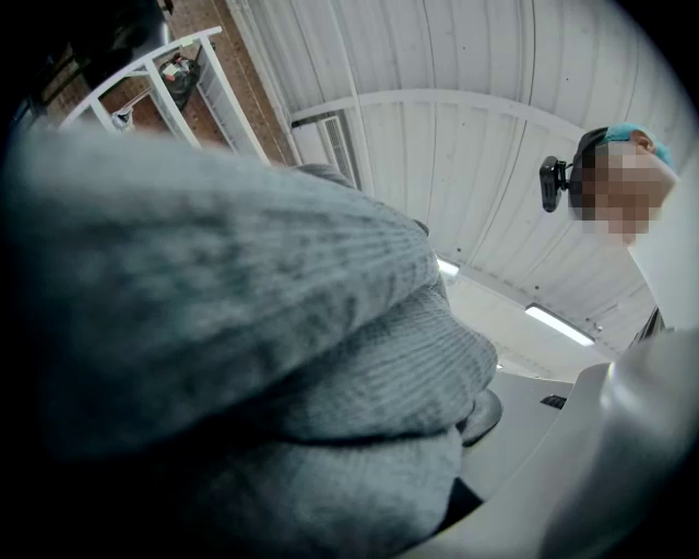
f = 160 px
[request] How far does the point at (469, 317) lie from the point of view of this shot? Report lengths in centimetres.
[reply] 298 centimetres
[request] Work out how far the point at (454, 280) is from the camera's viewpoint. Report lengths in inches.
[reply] 99 inches
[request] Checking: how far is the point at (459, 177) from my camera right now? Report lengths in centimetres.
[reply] 131 centimetres
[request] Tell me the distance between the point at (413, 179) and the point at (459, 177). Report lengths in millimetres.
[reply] 518 millimetres
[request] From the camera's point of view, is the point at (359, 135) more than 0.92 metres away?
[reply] Yes
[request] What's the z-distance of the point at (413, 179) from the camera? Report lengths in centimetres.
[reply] 166 centimetres
